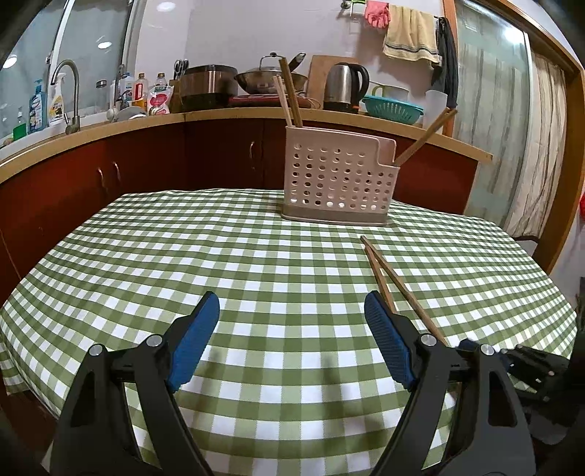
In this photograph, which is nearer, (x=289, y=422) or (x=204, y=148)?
(x=289, y=422)

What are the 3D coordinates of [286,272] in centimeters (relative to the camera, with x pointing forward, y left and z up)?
(24.9, 0.7, -4.1)

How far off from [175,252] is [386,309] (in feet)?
0.847

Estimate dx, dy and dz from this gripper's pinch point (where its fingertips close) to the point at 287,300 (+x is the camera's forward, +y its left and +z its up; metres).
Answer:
(0.082, 0.005, -0.028)

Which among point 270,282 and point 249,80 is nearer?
point 270,282

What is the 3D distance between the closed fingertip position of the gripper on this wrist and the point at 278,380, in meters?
0.071

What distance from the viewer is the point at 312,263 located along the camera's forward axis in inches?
10.53

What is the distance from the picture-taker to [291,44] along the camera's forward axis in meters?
0.940

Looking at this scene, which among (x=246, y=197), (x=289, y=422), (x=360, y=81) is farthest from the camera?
(x=360, y=81)

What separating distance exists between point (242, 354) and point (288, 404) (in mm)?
54

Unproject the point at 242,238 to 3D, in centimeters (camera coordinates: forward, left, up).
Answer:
(30.4, 6.9, -0.3)

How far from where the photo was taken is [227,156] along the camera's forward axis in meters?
0.782

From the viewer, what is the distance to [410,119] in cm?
77.8

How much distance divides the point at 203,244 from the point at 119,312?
0.145 metres

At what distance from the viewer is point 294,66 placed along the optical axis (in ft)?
2.080

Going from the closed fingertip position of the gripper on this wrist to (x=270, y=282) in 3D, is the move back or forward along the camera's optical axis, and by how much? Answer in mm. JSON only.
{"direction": "forward", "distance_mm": 103}

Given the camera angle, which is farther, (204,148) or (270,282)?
(204,148)

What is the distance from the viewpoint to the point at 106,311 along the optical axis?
16.1cm

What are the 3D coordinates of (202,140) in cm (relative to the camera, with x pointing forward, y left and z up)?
(78.0, 35.7, 37.5)

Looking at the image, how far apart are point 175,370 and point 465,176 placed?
81.2 centimetres

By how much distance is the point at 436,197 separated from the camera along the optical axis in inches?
24.43

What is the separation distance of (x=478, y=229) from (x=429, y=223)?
174 millimetres

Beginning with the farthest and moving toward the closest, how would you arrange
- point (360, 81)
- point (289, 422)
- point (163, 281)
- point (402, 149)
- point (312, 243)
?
point (360, 81), point (402, 149), point (312, 243), point (163, 281), point (289, 422)

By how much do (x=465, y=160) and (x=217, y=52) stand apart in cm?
150.8

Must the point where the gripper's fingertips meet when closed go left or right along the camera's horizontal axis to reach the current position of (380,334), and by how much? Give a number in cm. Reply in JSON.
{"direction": "right", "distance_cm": 4.2}

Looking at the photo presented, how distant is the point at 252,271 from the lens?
0.813 ft

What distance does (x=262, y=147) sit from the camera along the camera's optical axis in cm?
72.7
